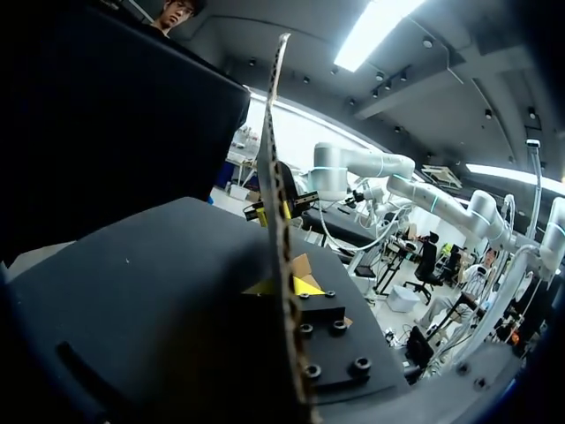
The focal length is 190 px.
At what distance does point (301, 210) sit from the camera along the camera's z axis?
1.067 feet

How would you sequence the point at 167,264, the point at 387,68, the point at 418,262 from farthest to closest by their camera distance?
the point at 418,262
the point at 387,68
the point at 167,264

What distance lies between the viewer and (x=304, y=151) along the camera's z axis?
14.864 ft

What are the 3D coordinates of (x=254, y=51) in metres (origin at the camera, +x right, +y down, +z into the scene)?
(-0.673, -3.564, 3.119)

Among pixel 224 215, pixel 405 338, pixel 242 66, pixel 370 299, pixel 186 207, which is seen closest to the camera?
pixel 186 207

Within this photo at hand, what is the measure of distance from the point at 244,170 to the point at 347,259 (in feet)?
10.656

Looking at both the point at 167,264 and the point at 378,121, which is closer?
the point at 167,264

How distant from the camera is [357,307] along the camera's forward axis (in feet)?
1.329

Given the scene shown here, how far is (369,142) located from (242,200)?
142.03 inches

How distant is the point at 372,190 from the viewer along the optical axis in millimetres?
1447

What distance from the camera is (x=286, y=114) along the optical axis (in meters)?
4.340

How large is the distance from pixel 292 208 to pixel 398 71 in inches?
133.88

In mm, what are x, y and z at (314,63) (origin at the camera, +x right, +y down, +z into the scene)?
(630, -2971, 2957)

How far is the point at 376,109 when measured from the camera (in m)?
3.206

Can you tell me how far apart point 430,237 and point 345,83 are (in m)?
3.520

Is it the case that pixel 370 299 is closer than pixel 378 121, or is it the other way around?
pixel 370 299

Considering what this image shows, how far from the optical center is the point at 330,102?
4111mm

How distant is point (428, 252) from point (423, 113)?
2815mm

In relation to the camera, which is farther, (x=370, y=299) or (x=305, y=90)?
(x=305, y=90)

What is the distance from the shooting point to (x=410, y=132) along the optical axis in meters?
3.880

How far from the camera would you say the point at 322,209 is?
1.752 meters

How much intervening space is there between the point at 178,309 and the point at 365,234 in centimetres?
156.4

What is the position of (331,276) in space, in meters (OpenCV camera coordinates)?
(0.146, 0.214, 0.534)
